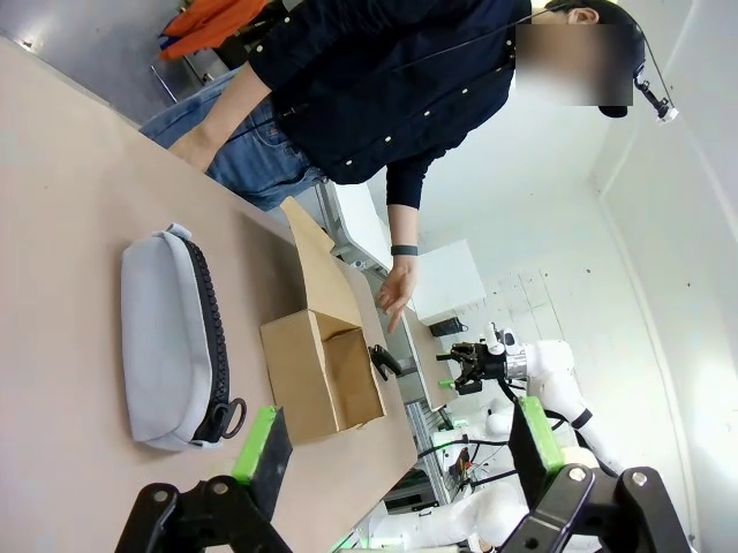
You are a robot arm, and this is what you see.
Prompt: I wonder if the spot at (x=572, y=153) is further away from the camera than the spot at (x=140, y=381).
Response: Yes

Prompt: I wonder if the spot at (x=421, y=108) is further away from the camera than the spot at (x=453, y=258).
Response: No

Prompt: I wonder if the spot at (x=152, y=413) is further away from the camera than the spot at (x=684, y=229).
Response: No

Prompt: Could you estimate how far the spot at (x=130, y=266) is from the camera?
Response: 36.5 centimeters

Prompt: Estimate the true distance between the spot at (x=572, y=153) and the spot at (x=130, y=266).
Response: 322.2 centimeters

